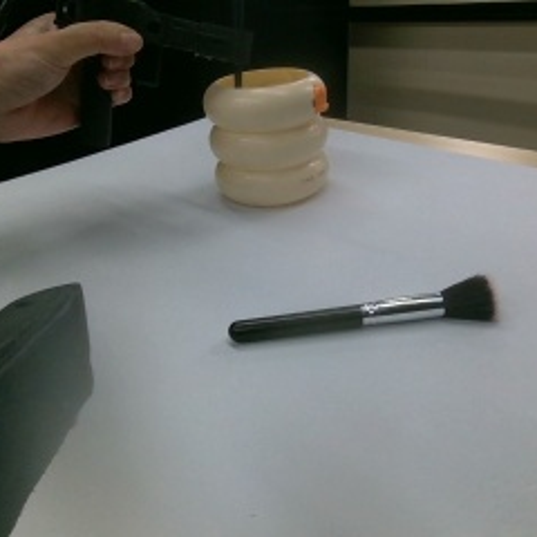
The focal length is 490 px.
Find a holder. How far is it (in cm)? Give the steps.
Location: (269, 137)
Opposite edges: (211, 141), (327, 134)
Size in the image = √((327 - 211)² + (141 - 134)²) = 116 px
Physical size ≈ 9.7 cm
Distance from the camera = focal length × physical size / size in the image = 490 × 9.7 / 116 = 41.0 cm
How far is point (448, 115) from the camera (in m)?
1.589
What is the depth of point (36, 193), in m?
0.507
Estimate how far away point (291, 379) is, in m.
0.243
